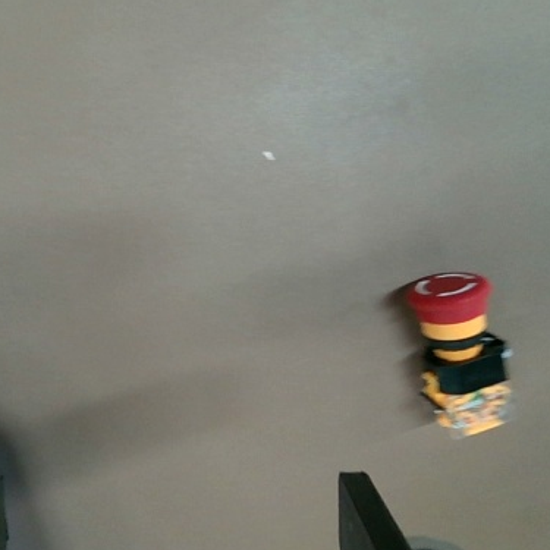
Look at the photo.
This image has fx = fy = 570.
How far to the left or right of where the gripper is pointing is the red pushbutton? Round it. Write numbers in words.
Thirteen centimetres right.

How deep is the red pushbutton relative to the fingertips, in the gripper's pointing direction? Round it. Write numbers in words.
Eleven centimetres.

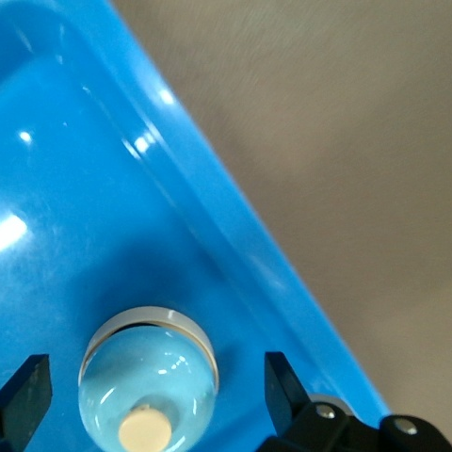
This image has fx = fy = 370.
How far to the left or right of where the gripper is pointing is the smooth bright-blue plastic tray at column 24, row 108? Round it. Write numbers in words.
Five centimetres left.

